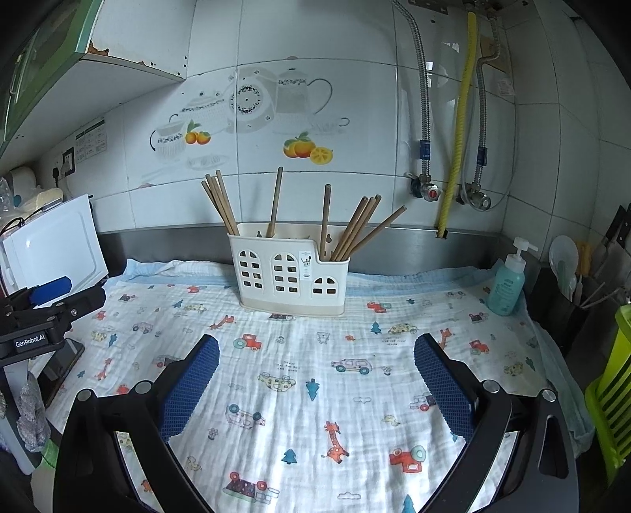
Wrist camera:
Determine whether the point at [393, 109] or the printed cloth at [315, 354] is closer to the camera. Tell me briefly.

The printed cloth at [315, 354] sits closer.

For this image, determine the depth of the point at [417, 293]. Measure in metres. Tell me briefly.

Around 0.473 m.

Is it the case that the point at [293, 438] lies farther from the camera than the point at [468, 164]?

No

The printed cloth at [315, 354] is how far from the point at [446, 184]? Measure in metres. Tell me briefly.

0.447 m or so.

